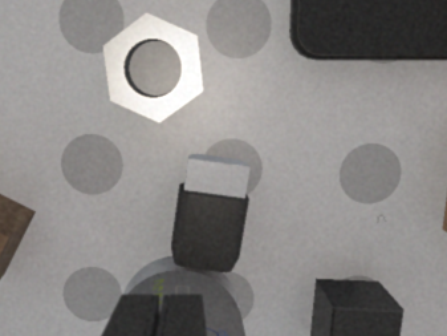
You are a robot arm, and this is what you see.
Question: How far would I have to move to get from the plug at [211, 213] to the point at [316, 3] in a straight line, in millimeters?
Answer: Approx. 83 mm

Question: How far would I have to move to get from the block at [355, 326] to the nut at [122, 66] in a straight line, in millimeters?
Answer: Approx. 124 mm

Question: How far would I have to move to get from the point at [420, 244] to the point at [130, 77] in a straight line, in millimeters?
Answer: Approx. 133 mm

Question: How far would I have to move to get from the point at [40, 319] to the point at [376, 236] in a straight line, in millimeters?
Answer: Approx. 142 mm

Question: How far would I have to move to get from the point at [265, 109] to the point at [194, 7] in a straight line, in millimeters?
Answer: Approx. 46 mm

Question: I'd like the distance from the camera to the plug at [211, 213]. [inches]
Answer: Approx. 7.1 in

